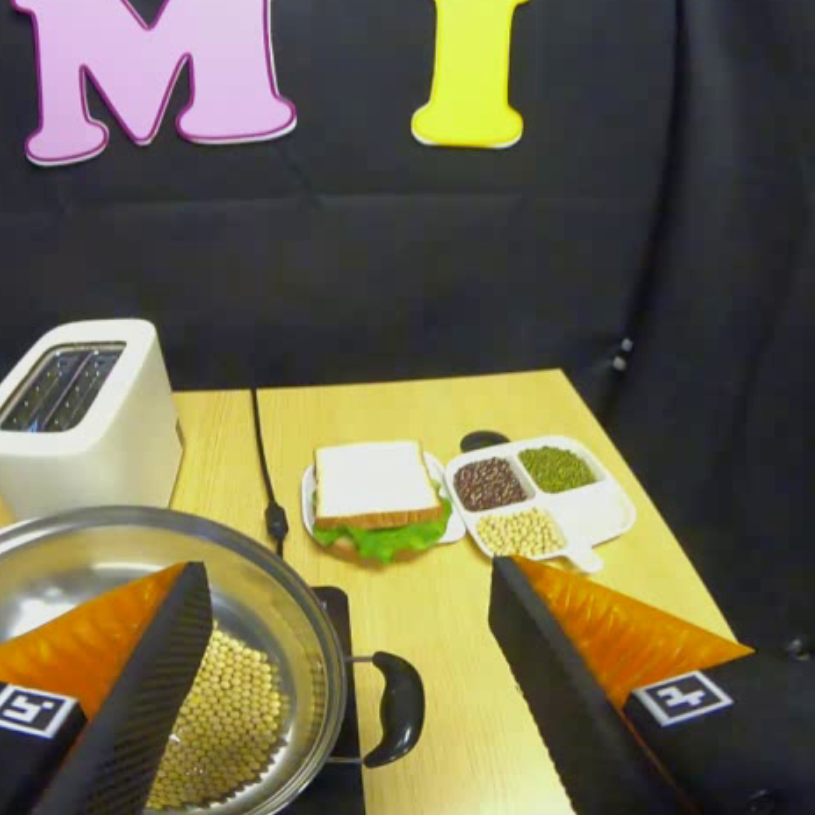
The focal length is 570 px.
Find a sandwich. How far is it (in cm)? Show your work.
Pixel: (382, 510)
Edges: (315, 501), (447, 501)
Apparent span = 447 - 315 = 132 px
Physical span ≈ 11.2 cm
Distance from the camera = focal length × physical span / apparent span = 570 × 11.2 / 132 = 48.4 cm
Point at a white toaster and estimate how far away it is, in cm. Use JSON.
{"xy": [78, 431], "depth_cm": 39.0}
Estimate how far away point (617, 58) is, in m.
0.69
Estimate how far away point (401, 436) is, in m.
0.63
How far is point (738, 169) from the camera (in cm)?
65.5
